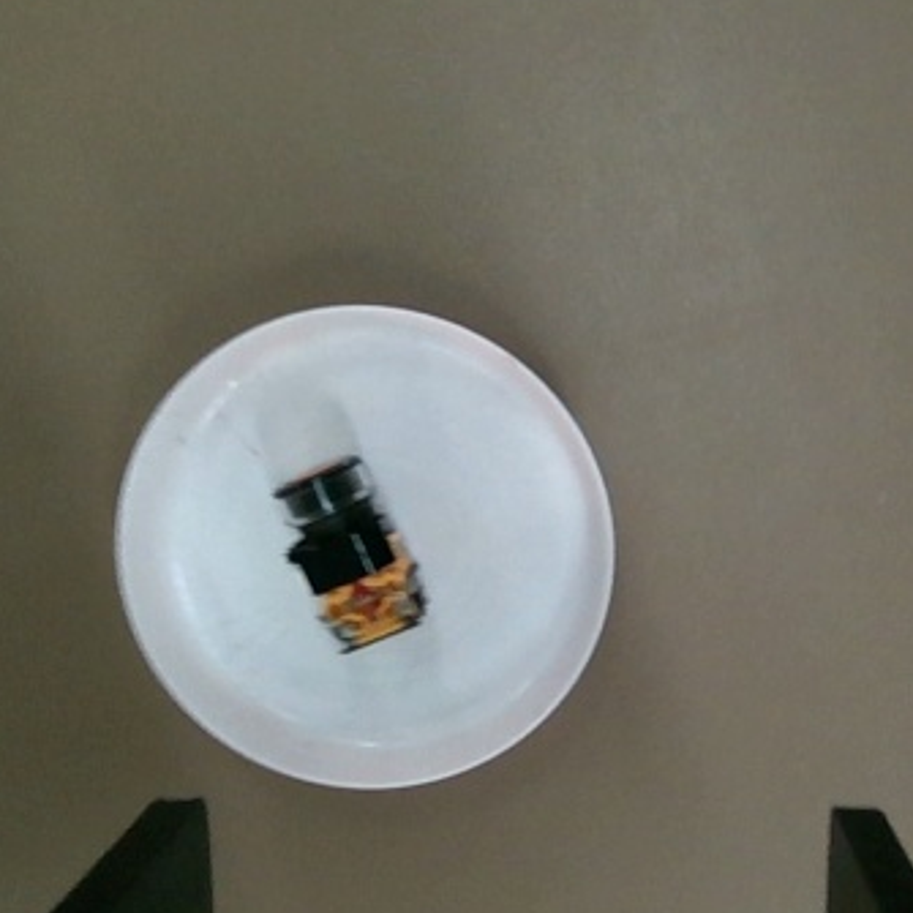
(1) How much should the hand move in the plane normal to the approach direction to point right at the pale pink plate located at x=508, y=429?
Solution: The gripper should go 21 millimeters left and 40 millimeters up.
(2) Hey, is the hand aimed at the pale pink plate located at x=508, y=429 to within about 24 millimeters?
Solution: No
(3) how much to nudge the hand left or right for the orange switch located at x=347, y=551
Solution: Should be 77 millimeters left.
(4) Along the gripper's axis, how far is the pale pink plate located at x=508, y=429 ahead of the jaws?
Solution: 239 millimeters or so.
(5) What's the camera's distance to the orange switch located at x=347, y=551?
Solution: About 378 millimeters from the camera.
